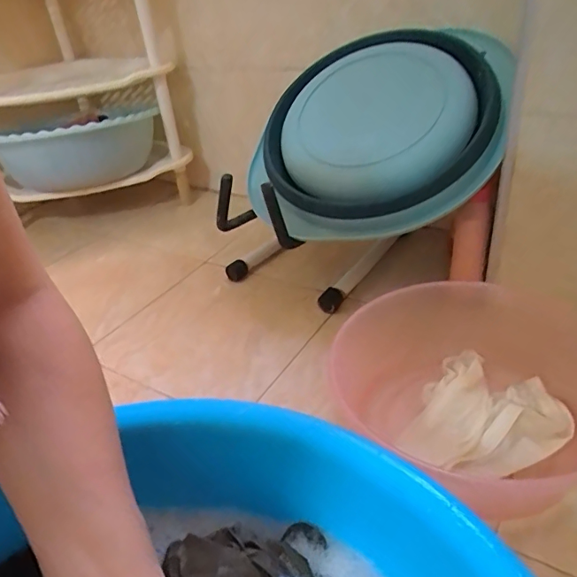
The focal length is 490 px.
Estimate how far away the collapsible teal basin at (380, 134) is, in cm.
71.9
